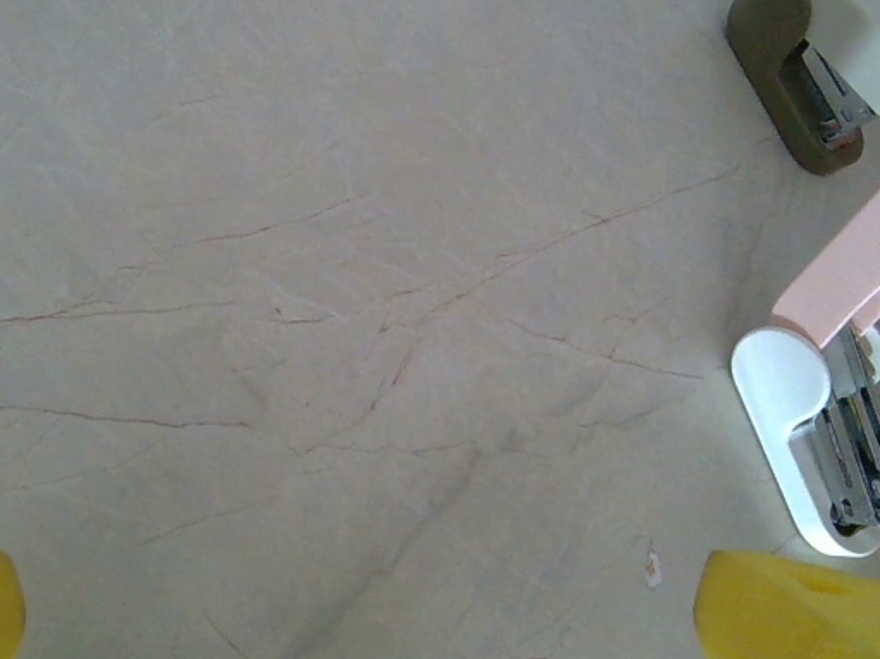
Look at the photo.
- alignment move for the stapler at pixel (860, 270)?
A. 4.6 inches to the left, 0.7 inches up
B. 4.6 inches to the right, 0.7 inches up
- B
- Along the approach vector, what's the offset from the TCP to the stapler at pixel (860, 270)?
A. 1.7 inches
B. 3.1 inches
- B
